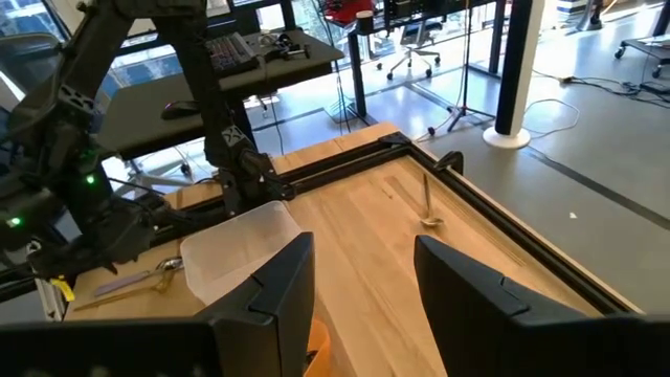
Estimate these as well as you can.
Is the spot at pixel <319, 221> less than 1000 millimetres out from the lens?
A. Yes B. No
A. Yes
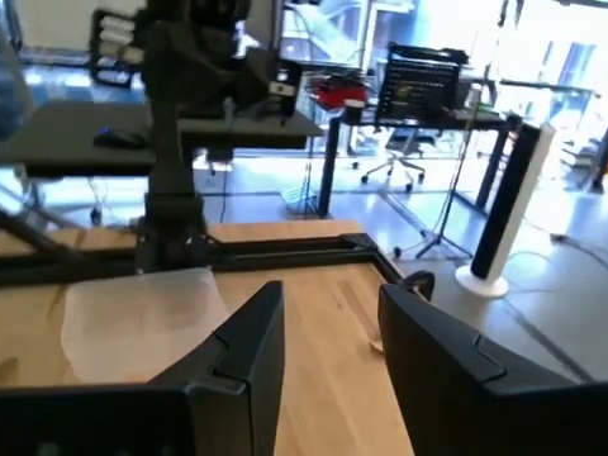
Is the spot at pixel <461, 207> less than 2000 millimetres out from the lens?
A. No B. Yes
A. No
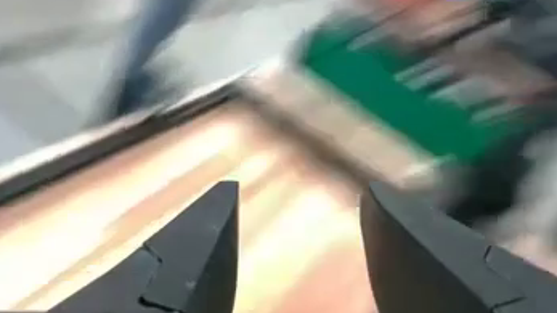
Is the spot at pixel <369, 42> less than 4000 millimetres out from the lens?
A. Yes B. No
A. Yes
